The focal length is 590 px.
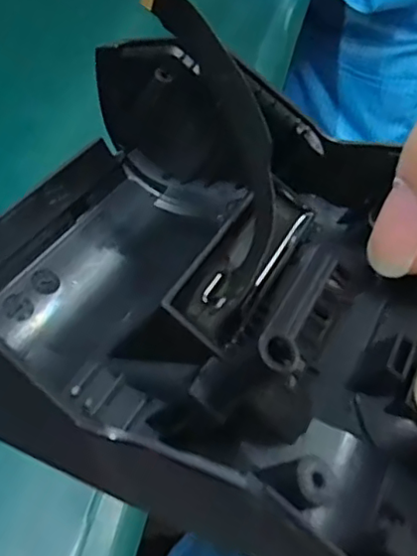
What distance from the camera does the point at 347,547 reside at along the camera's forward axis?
0.070m

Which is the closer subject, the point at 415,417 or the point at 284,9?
the point at 415,417

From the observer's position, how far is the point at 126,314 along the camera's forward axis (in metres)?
0.112

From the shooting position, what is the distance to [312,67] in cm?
65.3

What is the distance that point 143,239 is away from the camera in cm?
13.1

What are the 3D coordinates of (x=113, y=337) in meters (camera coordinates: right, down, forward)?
(-0.017, 0.010, 0.107)

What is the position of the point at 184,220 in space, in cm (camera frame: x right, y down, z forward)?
(-0.6, -1.3, 13.5)

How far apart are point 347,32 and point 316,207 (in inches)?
22.07

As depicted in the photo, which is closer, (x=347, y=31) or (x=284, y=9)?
(x=284, y=9)

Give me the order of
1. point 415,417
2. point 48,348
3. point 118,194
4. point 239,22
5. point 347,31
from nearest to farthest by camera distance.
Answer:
point 415,417 < point 48,348 < point 118,194 < point 239,22 < point 347,31

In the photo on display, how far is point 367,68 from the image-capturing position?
0.604 metres

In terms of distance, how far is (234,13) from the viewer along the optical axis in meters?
0.419

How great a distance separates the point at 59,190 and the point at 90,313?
31 millimetres

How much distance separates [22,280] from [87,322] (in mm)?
17

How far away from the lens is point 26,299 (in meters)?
0.115

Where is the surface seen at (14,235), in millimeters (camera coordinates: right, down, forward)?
(-40, -9, 118)

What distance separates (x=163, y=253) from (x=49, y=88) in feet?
0.872

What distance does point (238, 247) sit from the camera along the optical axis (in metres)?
0.095

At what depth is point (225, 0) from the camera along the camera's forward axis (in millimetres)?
424

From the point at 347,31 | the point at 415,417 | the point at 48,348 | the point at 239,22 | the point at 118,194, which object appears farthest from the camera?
the point at 347,31

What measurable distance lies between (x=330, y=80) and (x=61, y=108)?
410mm

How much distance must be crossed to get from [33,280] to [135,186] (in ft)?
0.122
